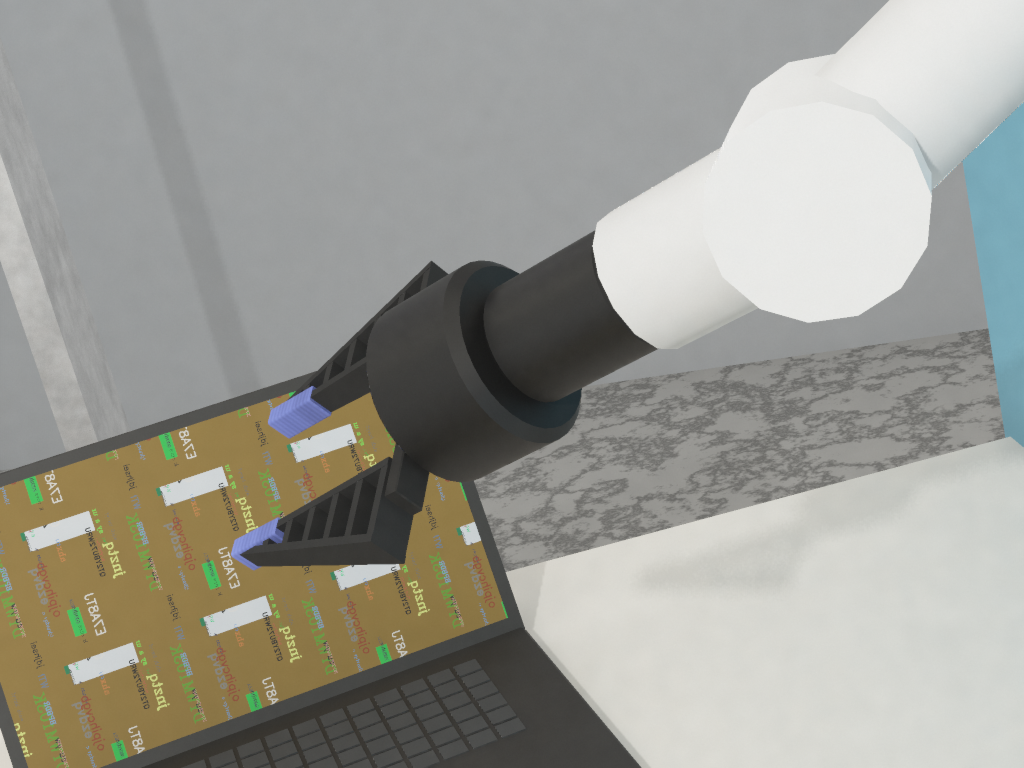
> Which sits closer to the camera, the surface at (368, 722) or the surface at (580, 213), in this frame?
That's the surface at (368, 722).
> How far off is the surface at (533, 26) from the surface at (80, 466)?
Best guess: 2.62 m.
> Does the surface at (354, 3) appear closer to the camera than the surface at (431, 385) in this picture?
no
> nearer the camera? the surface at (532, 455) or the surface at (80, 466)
The surface at (80, 466) is in front.
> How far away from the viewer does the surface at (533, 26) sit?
It's roughly 3.61 m from the lens.
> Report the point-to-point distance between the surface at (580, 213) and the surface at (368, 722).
~2.71 m
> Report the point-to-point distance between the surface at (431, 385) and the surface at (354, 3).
About 3.24 m apart.
